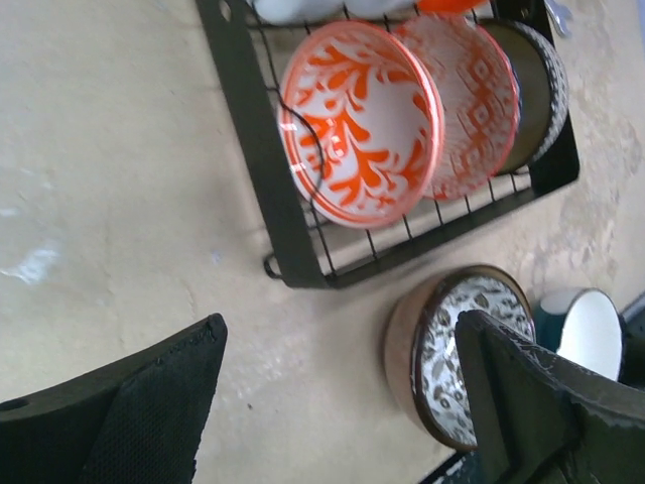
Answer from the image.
[request] Estimate the straight-line distance from the gripper tips to the orange floral bowl at (360, 108). Answer in millimetres. Answer in JSON.
[reply] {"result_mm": 182}
